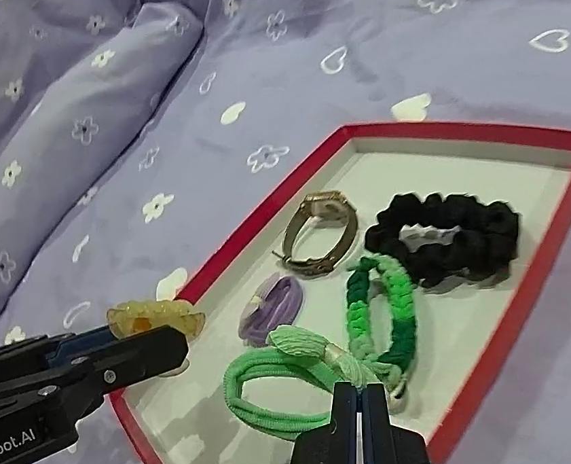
Under 7.2 in from the camera, pixel (100,396)?
=> yes
Estimate how far from the lens pixel (520,13) is. Answer in inches. Reply in plain English.
=> About 12.5 in from the camera.
Would you say pixel (531,327) lies more than 2.9 in from where the camera is?
=> yes
what is distance of pixel (8,422) to the camera
Answer in inches. Reply in plain English.
=> Looks like 3.7 in.
Which has the larger depth value, pixel (38,148) or pixel (427,65)? Reply in plain English.
=> Pixel (38,148) is further away.
Please report the distance between the lens and pixel (81,66). Answer in inches. Reply in plain English.
=> Pixel (81,66) sits about 25.4 in away.
